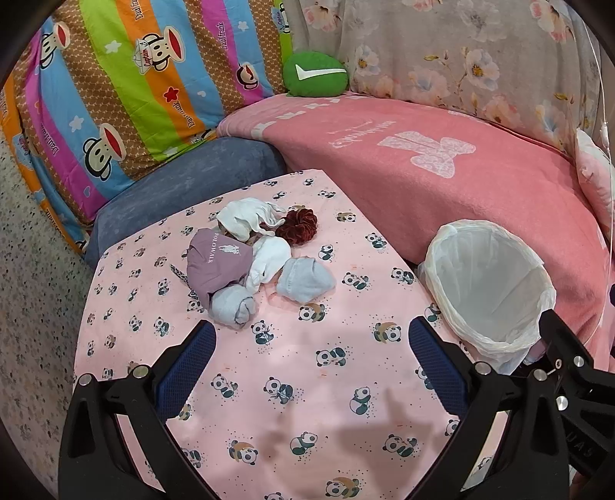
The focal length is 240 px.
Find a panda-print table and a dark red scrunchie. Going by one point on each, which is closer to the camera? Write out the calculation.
Panda-print table: at (307, 403), depth: about 22.3 cm
Dark red scrunchie: at (297, 227), depth: about 37.3 cm
Compare the depths: 22.3 < 37.3
Answer: panda-print table
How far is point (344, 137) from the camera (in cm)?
58.8
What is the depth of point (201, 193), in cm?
65.7
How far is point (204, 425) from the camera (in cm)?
20.5
